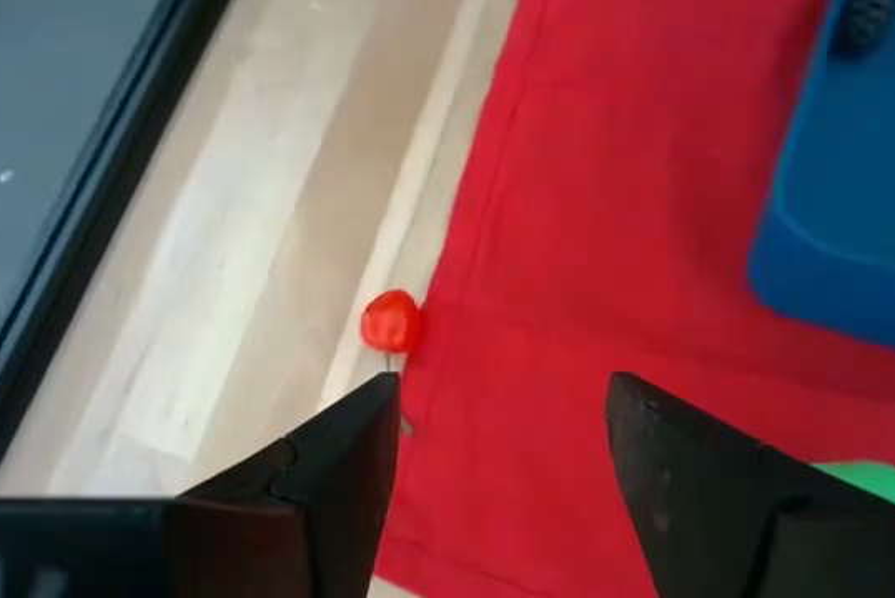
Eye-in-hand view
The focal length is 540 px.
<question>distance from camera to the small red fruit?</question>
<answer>The camera is 20.3cm from the small red fruit.</answer>
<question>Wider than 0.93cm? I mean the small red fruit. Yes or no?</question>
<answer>yes</answer>
